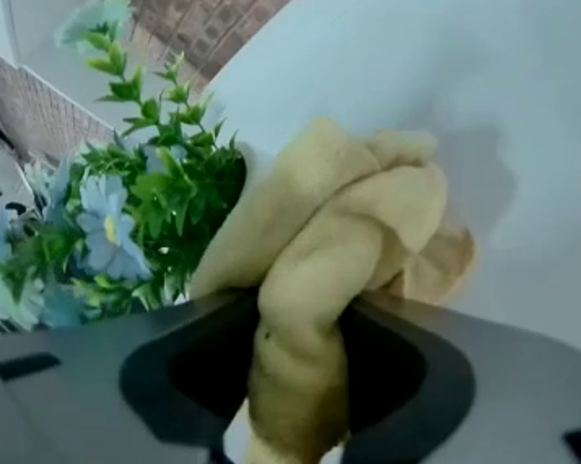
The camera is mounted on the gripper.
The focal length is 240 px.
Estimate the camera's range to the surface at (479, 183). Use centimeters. 11.4 cm
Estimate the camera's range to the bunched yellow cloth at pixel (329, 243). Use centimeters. 10.0 cm
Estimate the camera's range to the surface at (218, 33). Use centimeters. 49.3 cm
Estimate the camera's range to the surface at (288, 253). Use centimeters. 10.3 cm
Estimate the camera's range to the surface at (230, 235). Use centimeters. 10.6 cm
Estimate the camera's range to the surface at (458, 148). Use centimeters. 12.8 cm
